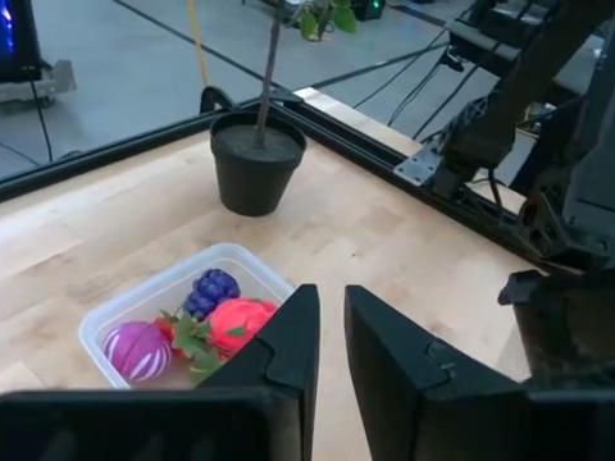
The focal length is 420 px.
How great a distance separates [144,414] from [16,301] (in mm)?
439

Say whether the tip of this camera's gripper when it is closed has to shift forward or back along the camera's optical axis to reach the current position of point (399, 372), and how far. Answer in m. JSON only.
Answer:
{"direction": "back", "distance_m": 0.043}

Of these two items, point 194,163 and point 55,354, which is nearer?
point 55,354

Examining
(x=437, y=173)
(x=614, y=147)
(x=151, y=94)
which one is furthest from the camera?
(x=151, y=94)

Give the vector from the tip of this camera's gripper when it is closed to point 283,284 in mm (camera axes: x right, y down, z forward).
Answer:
(-31, 33, 294)

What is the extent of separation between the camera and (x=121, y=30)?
10.796 ft

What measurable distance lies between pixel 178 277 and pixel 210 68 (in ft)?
10.18

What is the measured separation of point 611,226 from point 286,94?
66.5cm

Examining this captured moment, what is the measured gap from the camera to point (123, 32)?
325.8 centimetres

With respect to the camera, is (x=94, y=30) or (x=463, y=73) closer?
(x=463, y=73)

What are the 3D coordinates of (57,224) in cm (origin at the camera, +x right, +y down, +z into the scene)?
(-28.7, -0.6, 46.5)

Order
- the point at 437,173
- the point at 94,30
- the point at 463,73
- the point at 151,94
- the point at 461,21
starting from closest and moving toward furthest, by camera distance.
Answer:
1. the point at 437,173
2. the point at 461,21
3. the point at 463,73
4. the point at 151,94
5. the point at 94,30

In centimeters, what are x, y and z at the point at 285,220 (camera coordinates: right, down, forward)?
(-3.1, -1.3, 56.2)

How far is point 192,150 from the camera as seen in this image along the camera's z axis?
638 mm

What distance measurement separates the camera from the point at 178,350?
34.8 centimetres

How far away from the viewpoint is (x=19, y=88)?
6.797ft

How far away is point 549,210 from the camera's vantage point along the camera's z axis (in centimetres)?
27.6

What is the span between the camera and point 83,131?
2.15m

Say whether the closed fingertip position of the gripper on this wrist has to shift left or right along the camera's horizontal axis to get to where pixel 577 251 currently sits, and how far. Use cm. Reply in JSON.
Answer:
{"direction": "right", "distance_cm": 15.5}

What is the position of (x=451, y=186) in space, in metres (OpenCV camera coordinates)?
(0.221, -0.068, 0.645)

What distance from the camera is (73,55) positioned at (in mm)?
2779

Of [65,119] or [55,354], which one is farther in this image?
[65,119]

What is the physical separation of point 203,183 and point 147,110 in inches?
83.83

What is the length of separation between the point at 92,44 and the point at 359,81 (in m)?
2.04

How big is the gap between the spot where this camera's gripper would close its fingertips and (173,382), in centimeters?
29.3

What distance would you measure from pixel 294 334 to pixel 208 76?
10.694ft

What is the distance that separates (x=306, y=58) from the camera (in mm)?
3597
